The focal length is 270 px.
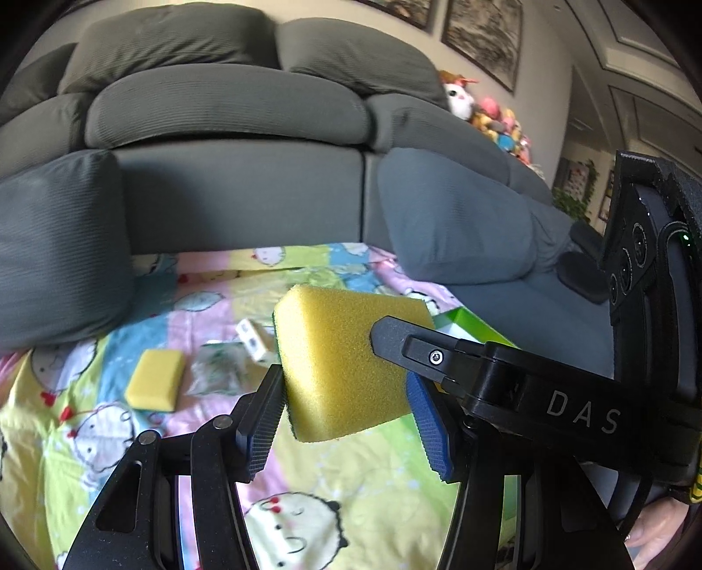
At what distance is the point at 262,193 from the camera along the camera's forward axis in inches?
23.64

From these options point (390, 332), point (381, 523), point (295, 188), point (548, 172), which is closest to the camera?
point (390, 332)

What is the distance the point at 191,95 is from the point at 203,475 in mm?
674

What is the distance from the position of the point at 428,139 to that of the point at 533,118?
131.5 centimetres

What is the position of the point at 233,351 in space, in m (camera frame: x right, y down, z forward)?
(-0.148, 0.066, 0.322)

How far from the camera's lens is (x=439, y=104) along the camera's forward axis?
75.4 centimetres

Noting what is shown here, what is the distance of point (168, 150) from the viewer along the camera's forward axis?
0.45 meters

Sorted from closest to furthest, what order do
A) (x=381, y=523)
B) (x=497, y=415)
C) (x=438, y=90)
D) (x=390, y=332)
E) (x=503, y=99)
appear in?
(x=497, y=415)
(x=390, y=332)
(x=381, y=523)
(x=438, y=90)
(x=503, y=99)

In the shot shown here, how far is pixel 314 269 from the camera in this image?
655mm

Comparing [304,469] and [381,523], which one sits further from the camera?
[304,469]

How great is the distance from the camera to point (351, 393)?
0.367 ft

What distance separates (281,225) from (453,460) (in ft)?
2.16

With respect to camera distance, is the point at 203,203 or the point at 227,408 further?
the point at 203,203

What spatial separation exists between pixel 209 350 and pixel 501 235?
85.8cm

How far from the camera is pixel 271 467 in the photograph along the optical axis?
242mm

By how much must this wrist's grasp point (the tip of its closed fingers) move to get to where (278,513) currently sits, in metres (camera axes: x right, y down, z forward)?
(-0.067, 0.172, 0.065)

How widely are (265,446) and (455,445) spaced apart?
0.206 ft

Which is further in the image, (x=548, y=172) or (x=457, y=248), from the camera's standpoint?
(x=548, y=172)

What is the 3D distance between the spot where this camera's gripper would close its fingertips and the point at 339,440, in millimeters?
203

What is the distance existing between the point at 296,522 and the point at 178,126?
0.71 metres

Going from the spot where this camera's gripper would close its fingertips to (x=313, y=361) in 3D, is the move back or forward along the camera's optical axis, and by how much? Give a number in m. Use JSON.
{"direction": "back", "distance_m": 0.024}

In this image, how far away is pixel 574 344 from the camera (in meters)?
0.58

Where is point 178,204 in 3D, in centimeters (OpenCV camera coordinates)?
(-38.9, -22.0, 50.6)

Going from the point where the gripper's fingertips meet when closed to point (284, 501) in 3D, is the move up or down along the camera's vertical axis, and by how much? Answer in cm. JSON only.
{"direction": "down", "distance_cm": 16.4}

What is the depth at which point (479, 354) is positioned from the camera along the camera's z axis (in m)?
0.08

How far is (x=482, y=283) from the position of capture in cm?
79.2

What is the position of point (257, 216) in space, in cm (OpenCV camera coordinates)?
(-22.0, -20.4, 61.2)
